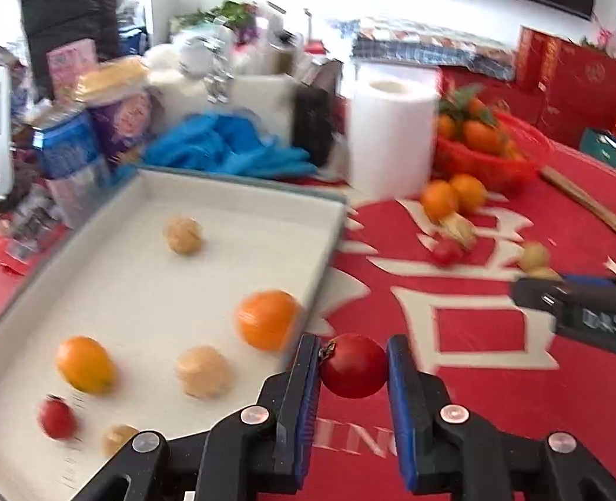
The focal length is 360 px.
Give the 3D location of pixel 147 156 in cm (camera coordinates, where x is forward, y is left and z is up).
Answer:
(33.7, 16.6, 9.5)

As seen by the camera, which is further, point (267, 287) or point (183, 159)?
point (183, 159)

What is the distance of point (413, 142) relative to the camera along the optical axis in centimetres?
29.4

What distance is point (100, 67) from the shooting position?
0.939 feet

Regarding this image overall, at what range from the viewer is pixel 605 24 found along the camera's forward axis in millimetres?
1142

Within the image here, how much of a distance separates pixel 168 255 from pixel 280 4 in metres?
1.864

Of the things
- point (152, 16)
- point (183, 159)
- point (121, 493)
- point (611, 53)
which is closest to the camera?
point (121, 493)

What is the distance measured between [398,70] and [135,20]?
146.4cm

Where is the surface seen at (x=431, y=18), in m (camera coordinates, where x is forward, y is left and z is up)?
(1.503, -0.595, 1.204)

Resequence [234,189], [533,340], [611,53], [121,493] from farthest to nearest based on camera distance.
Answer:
[611,53] → [234,189] → [533,340] → [121,493]

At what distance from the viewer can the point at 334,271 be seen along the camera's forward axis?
259 millimetres

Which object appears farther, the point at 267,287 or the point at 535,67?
the point at 535,67

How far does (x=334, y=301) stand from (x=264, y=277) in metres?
0.053

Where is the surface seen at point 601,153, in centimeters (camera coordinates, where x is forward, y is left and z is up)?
(99.6, -109.1, 37.9)

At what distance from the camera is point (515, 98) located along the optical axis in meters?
1.194

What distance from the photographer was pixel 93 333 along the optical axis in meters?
0.215

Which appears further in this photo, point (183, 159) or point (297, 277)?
point (183, 159)

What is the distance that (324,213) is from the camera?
0.282 m

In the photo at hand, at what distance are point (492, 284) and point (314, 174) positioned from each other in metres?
0.200

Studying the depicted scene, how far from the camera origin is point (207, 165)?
332 mm

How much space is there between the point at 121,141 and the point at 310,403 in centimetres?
32.6

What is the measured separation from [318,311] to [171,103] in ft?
0.879

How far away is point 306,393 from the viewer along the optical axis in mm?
88
